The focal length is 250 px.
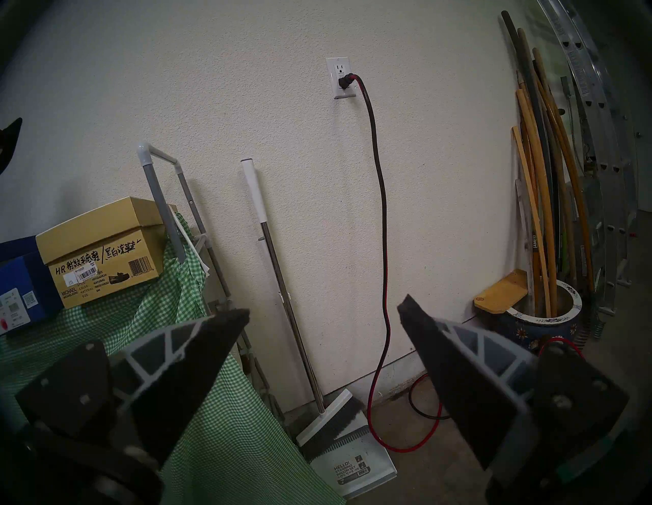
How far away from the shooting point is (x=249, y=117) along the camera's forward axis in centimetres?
59.6

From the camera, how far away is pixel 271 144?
2.057ft

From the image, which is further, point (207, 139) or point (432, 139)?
point (432, 139)

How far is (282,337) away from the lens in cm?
75.5

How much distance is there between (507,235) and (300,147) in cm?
97.7

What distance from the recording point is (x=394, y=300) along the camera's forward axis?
86.9cm

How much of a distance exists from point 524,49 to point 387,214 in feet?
3.31

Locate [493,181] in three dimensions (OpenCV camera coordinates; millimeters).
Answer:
(684, -263, 920)

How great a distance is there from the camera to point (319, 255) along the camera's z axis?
73.6 centimetres

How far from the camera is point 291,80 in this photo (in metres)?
0.61

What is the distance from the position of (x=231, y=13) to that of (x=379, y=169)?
57.4 cm

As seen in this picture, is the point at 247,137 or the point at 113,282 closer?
the point at 113,282

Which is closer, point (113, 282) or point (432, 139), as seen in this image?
point (113, 282)

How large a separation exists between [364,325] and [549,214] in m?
0.92

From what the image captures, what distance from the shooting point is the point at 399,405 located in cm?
102.6

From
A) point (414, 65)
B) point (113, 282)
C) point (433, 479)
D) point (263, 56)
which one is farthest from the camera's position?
point (433, 479)

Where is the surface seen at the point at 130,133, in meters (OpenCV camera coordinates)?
(-0.452, -0.269, 0.511)

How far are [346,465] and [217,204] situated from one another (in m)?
1.03

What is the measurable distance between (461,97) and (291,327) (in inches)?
38.04

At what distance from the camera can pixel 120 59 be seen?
17.99 inches

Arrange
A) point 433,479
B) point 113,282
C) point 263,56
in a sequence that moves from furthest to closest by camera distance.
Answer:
point 433,479
point 263,56
point 113,282

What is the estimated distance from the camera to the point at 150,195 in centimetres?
55.6

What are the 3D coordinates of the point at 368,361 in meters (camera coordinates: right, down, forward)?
(0.171, 0.425, 0.893)
